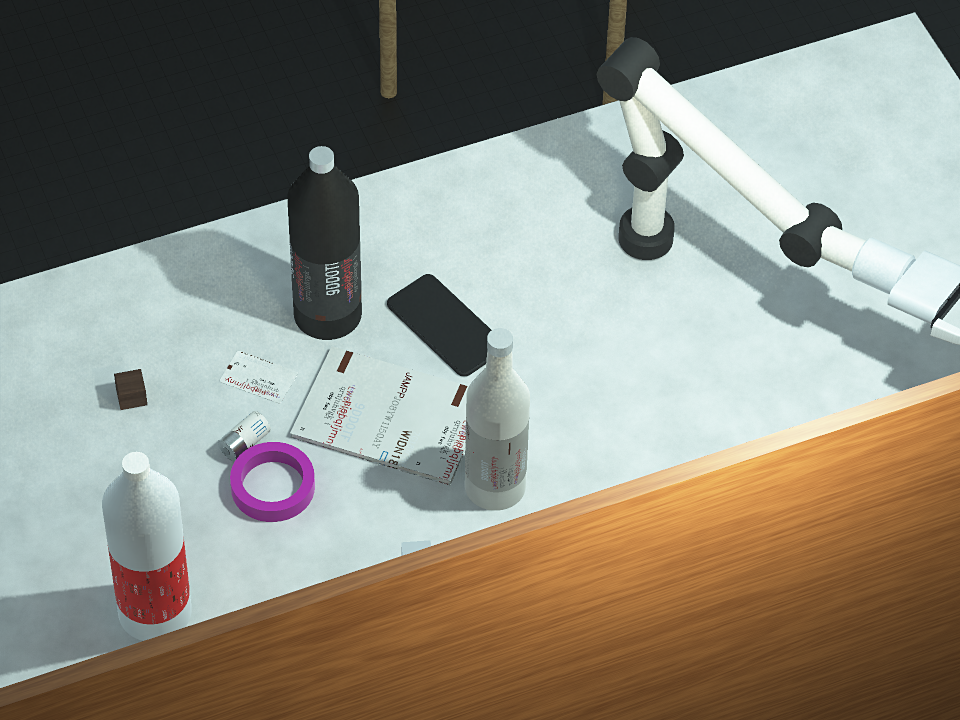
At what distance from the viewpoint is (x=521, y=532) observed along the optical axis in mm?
3040

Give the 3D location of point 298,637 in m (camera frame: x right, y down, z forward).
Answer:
(-0.179, 0.274, 3.025)

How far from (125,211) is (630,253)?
132.3 cm

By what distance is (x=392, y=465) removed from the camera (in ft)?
12.48

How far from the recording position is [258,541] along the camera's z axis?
3738mm

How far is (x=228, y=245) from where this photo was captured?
4014mm

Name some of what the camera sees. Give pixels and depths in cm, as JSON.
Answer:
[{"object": "bottle", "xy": [497, 429], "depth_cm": 363.2}, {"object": "cube", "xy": [130, 389], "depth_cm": 382.9}]

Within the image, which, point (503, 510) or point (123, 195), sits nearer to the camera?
point (503, 510)

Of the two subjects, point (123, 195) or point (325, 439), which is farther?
point (123, 195)

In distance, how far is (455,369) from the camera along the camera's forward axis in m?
3.89

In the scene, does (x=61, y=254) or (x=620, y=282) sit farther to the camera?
(x=61, y=254)

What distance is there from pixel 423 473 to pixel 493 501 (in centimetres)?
9.9

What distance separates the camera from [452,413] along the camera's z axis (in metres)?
3.85

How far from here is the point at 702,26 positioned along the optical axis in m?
5.33

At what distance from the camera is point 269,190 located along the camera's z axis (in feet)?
16.72

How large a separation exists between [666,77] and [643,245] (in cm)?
132.6

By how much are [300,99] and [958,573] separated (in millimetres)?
2058

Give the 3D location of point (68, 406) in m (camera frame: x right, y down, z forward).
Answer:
(-0.517, 0.058, 3.855)
